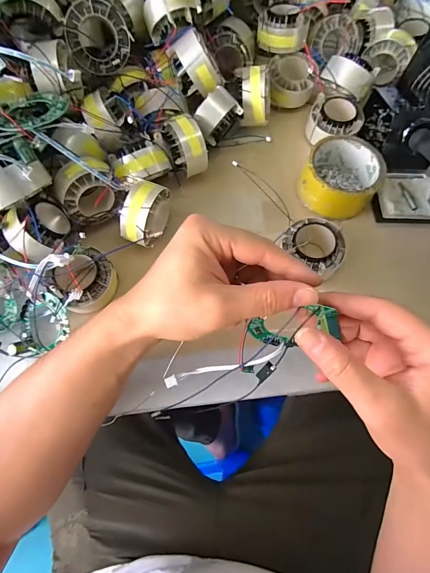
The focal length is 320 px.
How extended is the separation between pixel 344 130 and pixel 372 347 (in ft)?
0.926

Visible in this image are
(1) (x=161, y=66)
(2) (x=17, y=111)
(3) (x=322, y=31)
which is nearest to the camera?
(2) (x=17, y=111)

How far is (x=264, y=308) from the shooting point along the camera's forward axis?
207 mm

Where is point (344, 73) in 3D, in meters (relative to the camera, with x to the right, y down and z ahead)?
(0.161, -0.265, 0.397)

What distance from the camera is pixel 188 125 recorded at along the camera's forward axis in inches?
13.77

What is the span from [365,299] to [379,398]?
0.216 ft

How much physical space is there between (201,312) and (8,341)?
8.95 inches

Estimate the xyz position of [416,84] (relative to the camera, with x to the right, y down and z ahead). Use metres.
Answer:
(0.240, -0.242, 0.384)

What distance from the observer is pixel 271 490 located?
437mm

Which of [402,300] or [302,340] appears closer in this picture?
[302,340]

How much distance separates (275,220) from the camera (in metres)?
0.381

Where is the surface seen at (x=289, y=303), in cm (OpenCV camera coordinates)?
(4.8, 1.1, 21.0)

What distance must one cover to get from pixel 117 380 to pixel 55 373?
45mm

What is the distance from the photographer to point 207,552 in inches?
15.79

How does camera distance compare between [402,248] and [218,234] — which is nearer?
[218,234]

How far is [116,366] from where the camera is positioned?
0.240 metres

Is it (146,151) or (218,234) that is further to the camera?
(146,151)

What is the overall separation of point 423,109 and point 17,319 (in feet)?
1.619

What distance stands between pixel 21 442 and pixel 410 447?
264mm

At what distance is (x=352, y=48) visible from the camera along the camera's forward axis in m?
0.453

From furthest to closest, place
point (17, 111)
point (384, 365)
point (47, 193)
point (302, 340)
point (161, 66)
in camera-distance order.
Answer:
point (161, 66)
point (47, 193)
point (17, 111)
point (384, 365)
point (302, 340)

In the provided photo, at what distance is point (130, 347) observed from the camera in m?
0.231

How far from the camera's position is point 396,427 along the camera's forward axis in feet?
0.627
